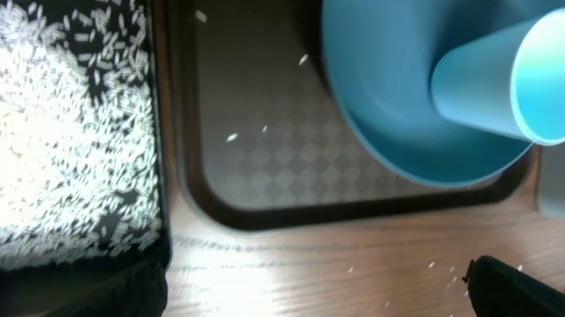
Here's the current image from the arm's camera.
From the black tray at pixel 294,175, is the gripper toward the left or right edge of the image? Answer in JSON. -> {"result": "right"}
is the cup within 37 centimetres of the gripper fingertips, measured straight-line? Answer in JSON. -> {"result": true}
Toward the cup, does the black tray at pixel 294,175 need to move up or down in the image? Answer in JSON. -> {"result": "up"}
Can you tell me whether moving the gripper 5 centimetres forward would bring its fingertips beyond the black tray at pixel 294,175? Answer in JSON. -> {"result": false}
